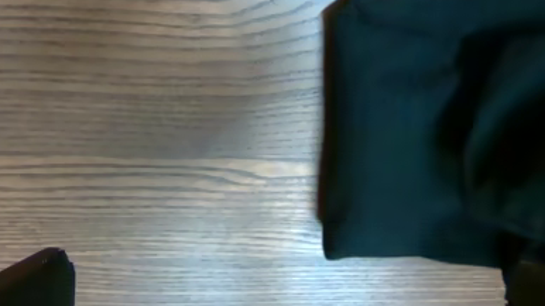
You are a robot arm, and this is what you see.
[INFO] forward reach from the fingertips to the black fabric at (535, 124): 18.9 centimetres
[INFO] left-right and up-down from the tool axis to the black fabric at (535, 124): right 15.5 centimetres / down 6.4 centimetres
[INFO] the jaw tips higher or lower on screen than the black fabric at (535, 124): lower
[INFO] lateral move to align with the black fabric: right 15.5 centimetres
